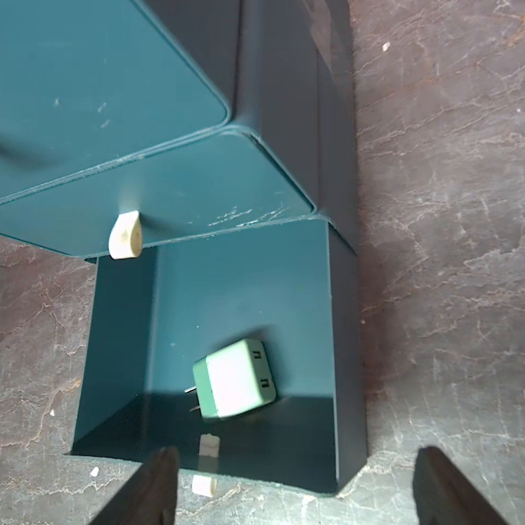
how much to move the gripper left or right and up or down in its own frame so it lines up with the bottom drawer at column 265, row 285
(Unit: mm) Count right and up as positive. -20, -47
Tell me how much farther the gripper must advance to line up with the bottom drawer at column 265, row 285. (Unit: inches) 6.9
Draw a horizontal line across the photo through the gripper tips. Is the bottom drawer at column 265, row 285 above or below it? above
